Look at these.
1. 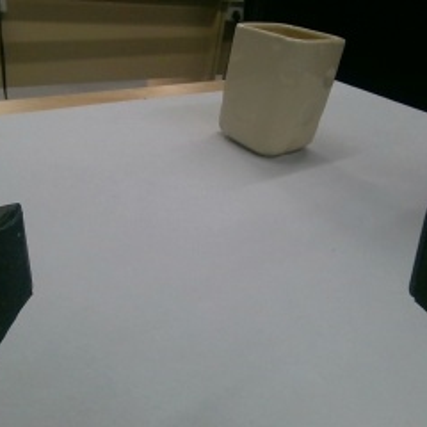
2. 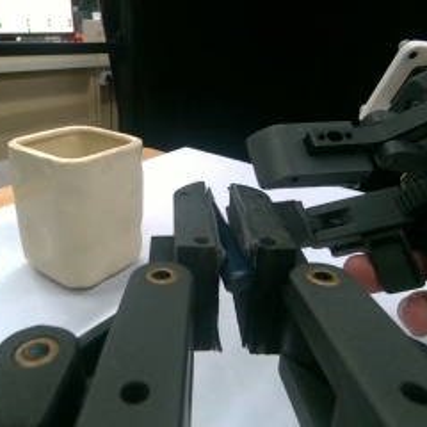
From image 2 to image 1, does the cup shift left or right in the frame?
right
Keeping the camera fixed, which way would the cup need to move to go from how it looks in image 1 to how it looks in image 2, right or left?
left
